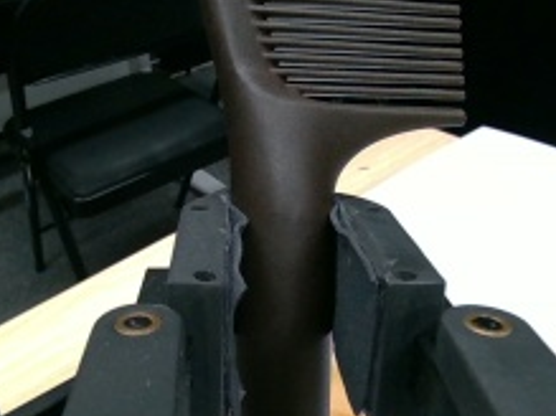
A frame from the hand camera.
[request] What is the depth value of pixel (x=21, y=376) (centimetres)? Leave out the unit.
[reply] 34.3
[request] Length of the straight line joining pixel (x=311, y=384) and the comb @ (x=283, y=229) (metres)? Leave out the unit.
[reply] 0.029
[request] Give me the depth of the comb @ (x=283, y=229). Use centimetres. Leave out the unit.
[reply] 10.1
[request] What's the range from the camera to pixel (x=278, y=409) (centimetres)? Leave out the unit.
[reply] 10.0
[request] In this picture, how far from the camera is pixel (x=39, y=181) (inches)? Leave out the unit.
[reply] 39.5
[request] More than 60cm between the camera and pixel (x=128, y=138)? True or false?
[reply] True.
